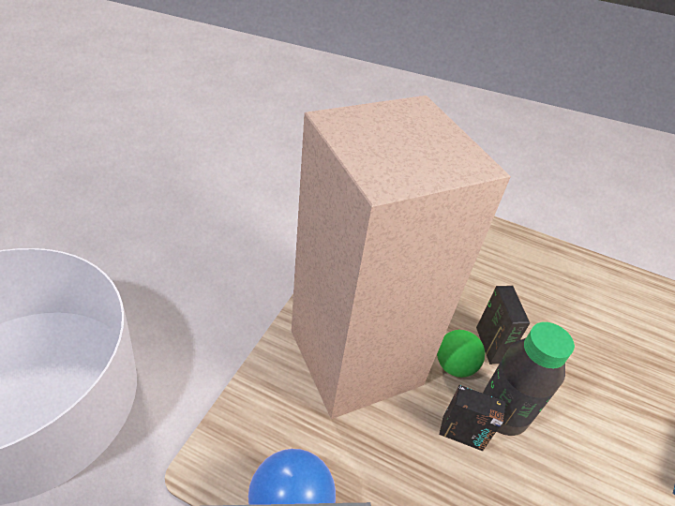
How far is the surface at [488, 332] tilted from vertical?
around 0°
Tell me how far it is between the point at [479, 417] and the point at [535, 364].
around 2.2in
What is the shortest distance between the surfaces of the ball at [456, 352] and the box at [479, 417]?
around 1.2in
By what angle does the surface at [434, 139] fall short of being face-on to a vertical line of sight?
around 0°
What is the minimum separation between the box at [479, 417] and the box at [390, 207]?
around 1.2in
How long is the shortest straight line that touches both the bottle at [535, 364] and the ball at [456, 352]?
around 0.5in
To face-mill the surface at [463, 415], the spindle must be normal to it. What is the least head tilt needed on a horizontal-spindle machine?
around 0°
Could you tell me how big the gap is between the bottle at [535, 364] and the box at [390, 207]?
around 1.8in
